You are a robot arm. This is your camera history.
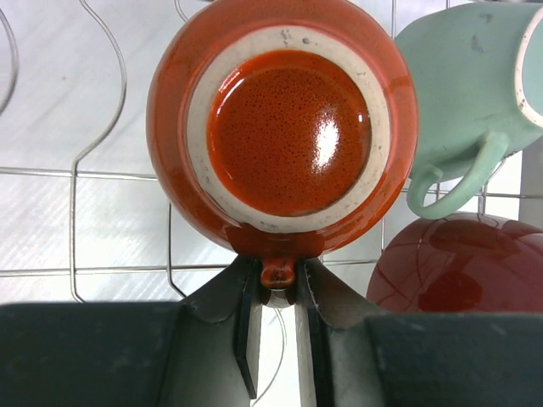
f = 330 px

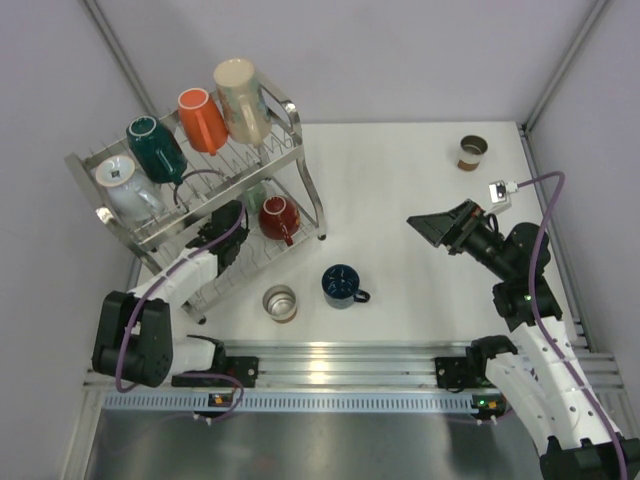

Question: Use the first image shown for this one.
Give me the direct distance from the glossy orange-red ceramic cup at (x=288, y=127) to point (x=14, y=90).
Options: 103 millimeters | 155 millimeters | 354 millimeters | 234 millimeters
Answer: 155 millimeters

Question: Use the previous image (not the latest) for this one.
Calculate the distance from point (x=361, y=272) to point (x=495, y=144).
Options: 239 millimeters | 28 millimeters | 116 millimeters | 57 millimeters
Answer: 116 millimeters

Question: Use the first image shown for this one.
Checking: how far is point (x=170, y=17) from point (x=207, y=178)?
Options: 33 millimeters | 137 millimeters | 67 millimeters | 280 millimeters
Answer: 137 millimeters

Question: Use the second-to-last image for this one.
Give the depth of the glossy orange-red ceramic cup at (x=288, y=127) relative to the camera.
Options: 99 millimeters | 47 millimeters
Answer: 99 millimeters

